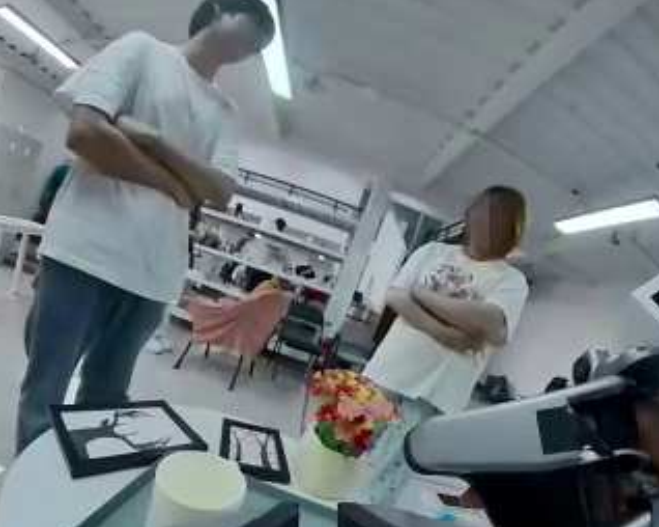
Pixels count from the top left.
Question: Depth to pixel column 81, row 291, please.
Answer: About 0.60 meters.

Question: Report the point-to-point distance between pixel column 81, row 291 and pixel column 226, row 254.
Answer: About 3.05 meters.

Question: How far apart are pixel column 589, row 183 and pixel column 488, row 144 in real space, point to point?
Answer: About 1.01 meters.

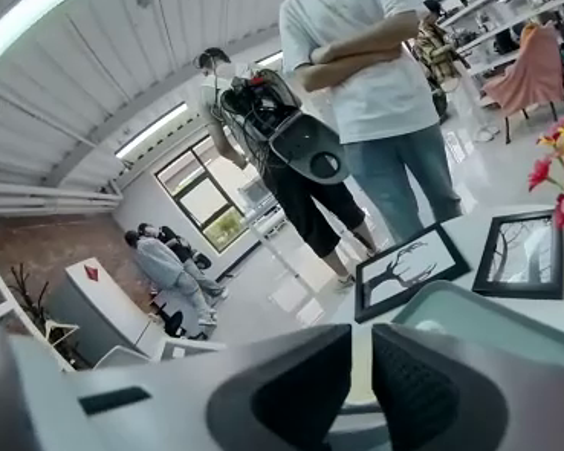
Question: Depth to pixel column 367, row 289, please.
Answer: About 0.39 meters.

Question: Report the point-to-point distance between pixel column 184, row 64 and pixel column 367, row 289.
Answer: About 3.46 meters.

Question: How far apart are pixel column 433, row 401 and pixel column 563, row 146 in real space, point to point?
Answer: About 0.20 meters.

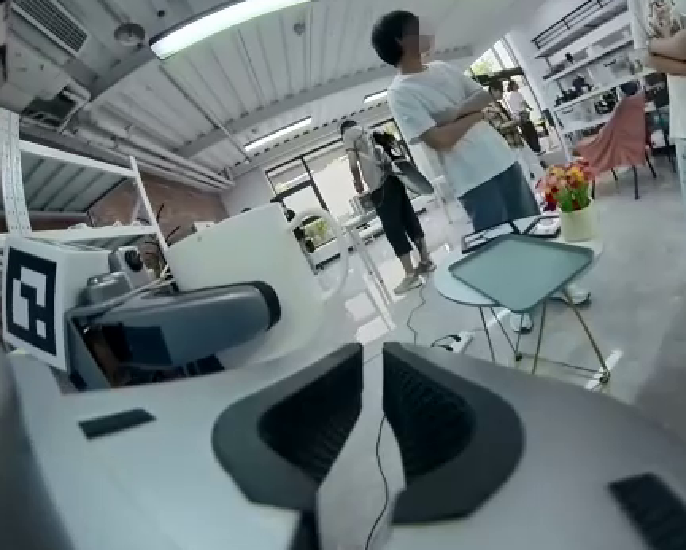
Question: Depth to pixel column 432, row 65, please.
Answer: About 0.76 meters.

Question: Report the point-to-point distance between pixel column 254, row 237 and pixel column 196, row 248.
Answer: About 0.03 meters.

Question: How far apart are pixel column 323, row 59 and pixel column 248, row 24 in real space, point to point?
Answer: About 1.23 meters.

